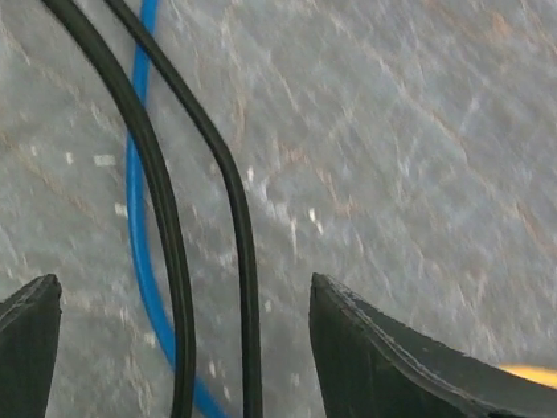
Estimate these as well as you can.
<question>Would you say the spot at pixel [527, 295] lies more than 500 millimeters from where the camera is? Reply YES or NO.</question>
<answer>NO</answer>
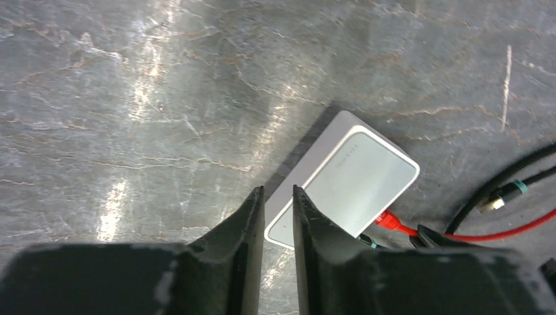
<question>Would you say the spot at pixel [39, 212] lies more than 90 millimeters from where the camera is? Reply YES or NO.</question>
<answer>YES</answer>
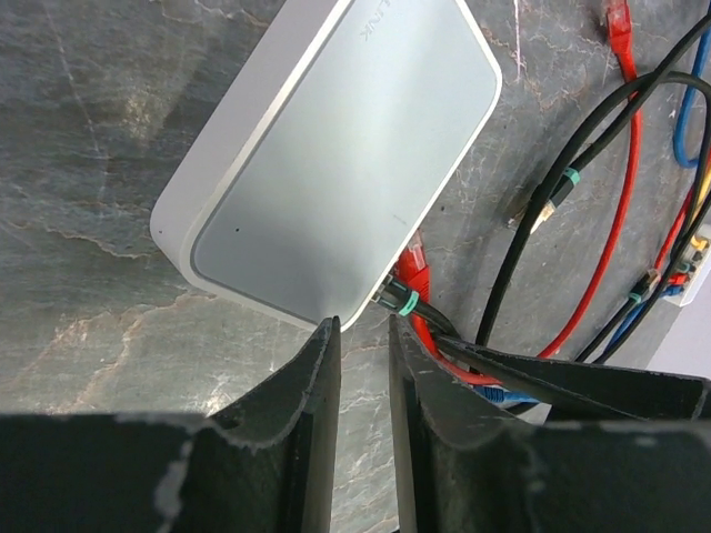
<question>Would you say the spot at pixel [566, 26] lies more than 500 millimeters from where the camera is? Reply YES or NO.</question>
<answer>NO</answer>
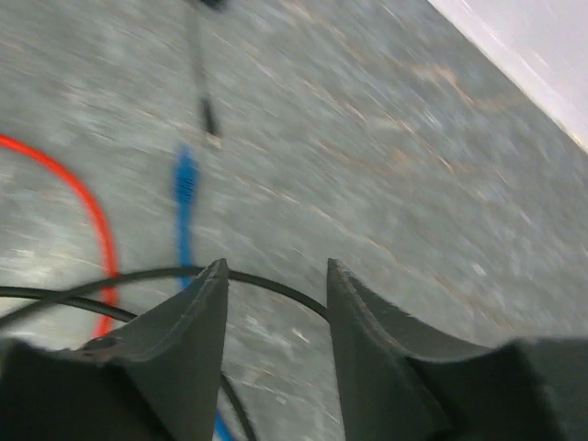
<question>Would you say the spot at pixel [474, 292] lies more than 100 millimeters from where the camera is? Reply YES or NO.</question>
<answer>YES</answer>
